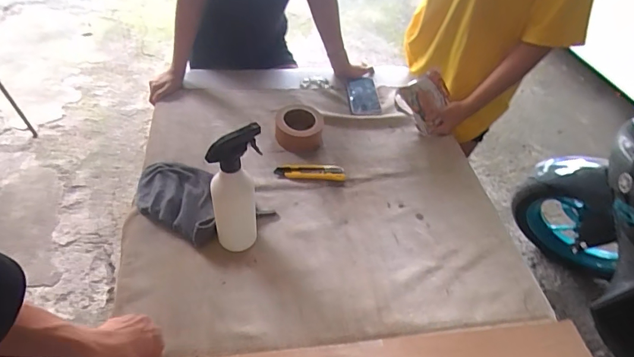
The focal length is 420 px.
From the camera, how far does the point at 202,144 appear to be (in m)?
0.95

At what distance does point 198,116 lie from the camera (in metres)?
1.00

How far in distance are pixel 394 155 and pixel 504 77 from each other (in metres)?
0.29

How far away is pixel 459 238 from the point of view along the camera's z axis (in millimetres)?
789

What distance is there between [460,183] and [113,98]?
2.04 metres

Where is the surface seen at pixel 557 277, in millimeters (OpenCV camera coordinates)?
(945, 387, 1669)

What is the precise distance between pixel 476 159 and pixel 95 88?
2114mm

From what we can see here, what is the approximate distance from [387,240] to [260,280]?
0.796 feet

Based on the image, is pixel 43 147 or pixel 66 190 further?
pixel 43 147

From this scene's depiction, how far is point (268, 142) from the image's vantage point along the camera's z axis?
931 mm

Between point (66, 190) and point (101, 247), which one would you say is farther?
point (66, 190)

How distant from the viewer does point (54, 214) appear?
172.8 centimetres

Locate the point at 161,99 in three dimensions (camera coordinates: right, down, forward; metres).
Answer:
(-0.380, -0.193, 1.014)

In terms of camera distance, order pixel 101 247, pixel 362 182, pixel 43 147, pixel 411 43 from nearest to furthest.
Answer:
1. pixel 362 182
2. pixel 411 43
3. pixel 101 247
4. pixel 43 147

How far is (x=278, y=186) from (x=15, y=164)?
1678mm

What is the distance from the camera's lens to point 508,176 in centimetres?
206.8

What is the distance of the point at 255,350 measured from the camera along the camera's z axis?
62.3 cm

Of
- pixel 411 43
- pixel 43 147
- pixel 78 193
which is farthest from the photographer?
pixel 43 147

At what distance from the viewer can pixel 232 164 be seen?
61.9cm

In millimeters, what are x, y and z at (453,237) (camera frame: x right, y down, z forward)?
(254, 111, 791)

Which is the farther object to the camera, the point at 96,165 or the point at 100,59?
the point at 100,59

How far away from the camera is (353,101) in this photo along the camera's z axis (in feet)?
3.58

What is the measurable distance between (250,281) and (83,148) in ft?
5.36
